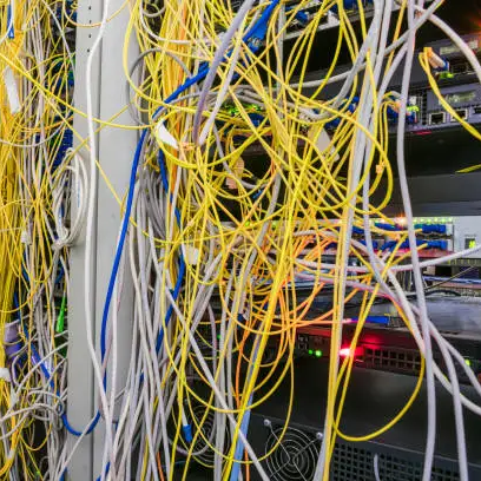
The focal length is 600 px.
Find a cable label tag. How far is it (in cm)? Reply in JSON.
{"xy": [12, 91], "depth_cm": 59.4}
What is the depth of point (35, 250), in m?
0.649
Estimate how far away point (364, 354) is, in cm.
46.4
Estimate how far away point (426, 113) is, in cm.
44.0
